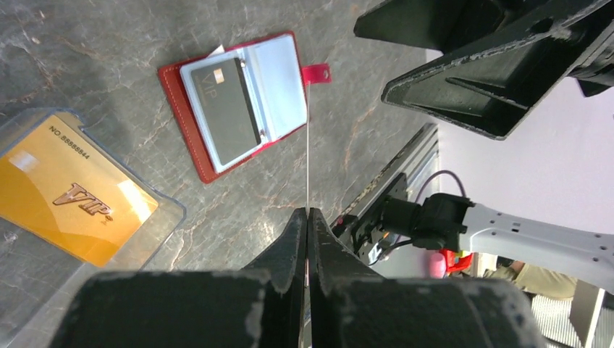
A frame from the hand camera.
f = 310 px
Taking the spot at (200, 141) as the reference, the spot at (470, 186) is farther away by 500 mm.
